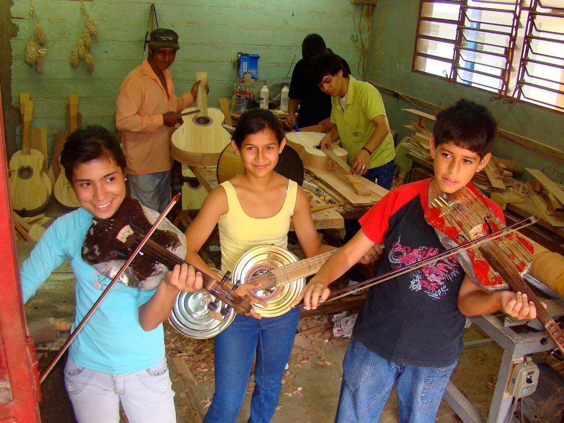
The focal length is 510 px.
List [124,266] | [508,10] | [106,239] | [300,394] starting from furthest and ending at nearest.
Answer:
1. [508,10]
2. [300,394]
3. [106,239]
4. [124,266]

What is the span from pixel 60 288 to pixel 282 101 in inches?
172

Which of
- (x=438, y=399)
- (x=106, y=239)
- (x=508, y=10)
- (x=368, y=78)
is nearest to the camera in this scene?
(x=106, y=239)

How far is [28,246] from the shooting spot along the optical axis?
411 cm

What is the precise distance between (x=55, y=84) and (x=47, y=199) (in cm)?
161

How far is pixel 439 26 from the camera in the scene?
270 inches

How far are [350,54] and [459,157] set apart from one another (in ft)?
22.7

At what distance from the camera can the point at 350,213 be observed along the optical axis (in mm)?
3790

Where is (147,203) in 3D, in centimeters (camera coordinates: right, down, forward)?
(-129, -8, 492)

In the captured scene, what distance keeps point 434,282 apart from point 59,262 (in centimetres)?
147

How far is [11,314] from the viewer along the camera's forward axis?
1.06m

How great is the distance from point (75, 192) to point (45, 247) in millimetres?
230

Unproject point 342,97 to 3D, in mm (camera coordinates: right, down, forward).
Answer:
(544, -1034, 4618)

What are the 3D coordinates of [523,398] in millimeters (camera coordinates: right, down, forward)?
(1457, 1129, 3061)

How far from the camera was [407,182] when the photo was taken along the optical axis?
6910 millimetres

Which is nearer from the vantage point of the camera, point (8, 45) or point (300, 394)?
point (300, 394)

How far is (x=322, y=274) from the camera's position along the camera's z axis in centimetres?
220

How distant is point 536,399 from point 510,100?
371cm

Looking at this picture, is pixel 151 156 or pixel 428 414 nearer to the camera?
pixel 428 414

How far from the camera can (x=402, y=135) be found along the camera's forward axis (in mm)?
7709

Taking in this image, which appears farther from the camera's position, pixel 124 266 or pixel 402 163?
pixel 402 163

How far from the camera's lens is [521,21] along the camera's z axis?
5.46 m

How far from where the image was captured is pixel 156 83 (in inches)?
179
